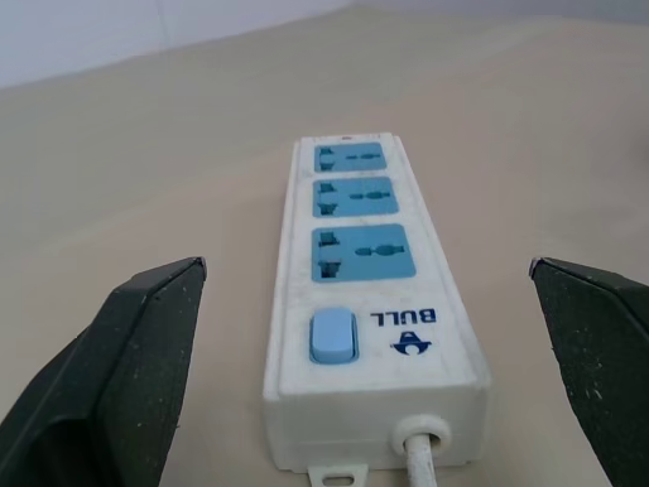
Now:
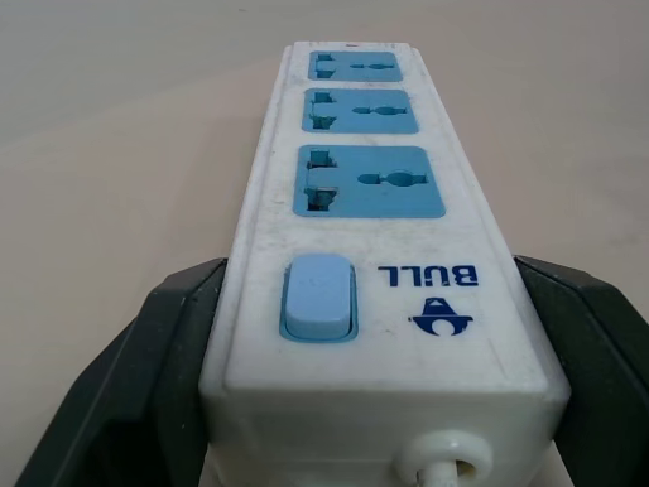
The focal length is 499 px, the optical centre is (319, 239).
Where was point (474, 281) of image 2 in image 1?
[433, 319]
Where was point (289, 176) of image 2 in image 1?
[307, 253]
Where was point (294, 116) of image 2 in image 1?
[306, 205]
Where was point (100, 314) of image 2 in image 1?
hidden
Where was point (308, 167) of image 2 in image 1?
[320, 245]
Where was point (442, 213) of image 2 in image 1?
[414, 273]
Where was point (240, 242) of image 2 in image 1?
[278, 303]
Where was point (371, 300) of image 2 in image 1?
[366, 336]
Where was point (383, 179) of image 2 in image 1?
[373, 251]
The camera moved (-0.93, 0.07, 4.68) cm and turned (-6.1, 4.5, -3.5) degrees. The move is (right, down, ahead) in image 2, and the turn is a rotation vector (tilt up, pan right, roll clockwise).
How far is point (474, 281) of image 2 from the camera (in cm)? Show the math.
Match in image 1: (433, 319)
Lens distortion: small
With the camera's turn undone = (433, 319) rotated by (6.1, -4.5, 3.5) degrees = (388, 270)
Shift in x = 388 - 474 = -86 px
Pixels from centre = 388 - 319 = 69 px
Depth = (focal length * move right - pixels from centre * move ahead) / shift = (499 * (-0.93) - 69 * 4.68) / (-86) = (-464.07 - 322.92) / (-86) = -786.99 / (-86) = 9.2 cm
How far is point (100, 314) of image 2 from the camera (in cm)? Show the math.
Match in image 1: hidden, so can't triangulate
Depth ≈ 12.7 cm
